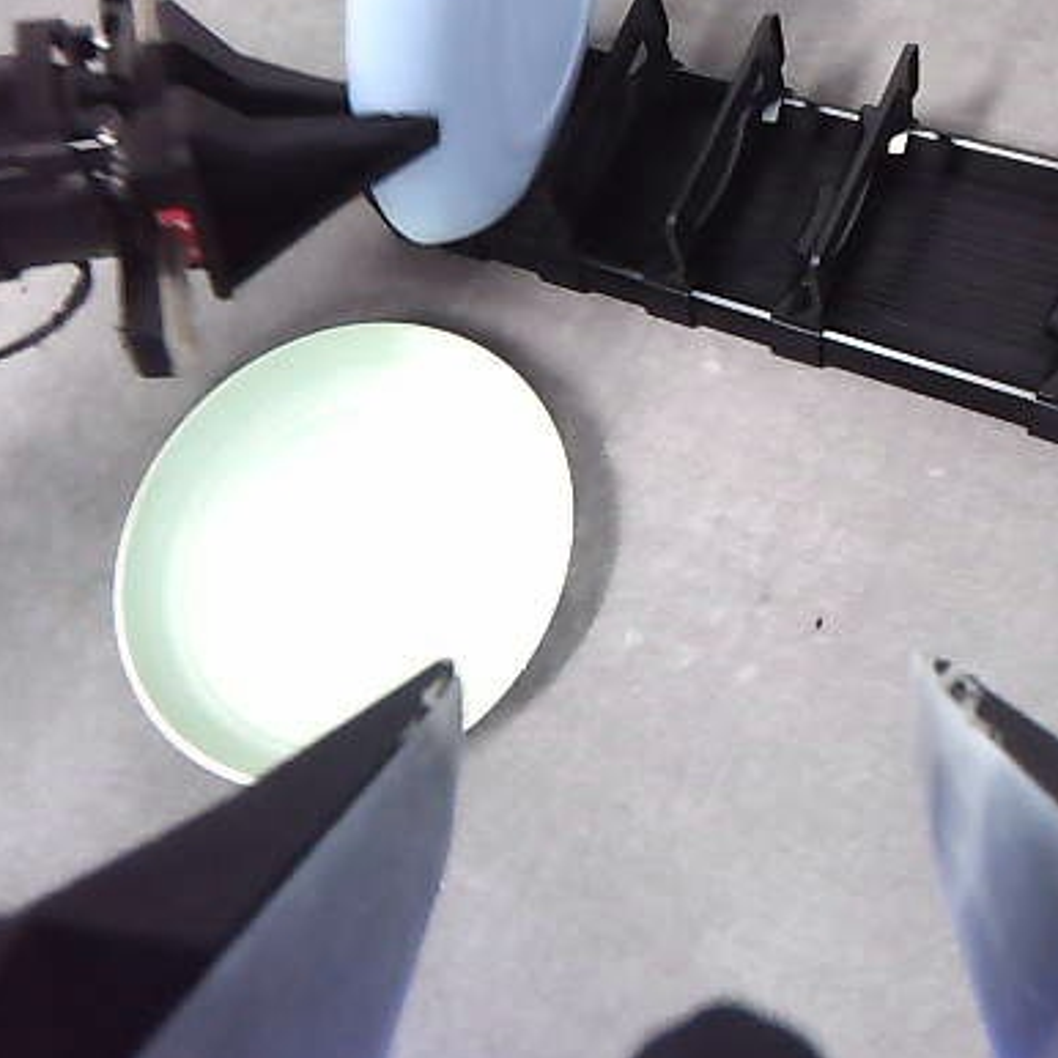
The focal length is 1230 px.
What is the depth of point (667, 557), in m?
0.506
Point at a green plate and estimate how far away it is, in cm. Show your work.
Pixel: (349, 527)
Edge pixels: (114, 597), (573, 486)
Size in pixels = √((573 - 114)² + (597 - 486)²) = 472 px
Real size ≈ 19.6 cm
Distance from the camera = focal length · real size / size in pixels = 1230 · 19.6 / 472 = 51.1 cm
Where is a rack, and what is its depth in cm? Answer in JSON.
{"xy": [960, 267], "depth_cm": 52.0}
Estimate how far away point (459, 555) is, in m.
0.523
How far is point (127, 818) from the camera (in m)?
0.509
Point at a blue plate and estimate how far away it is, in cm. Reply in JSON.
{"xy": [475, 4], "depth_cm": 40.2}
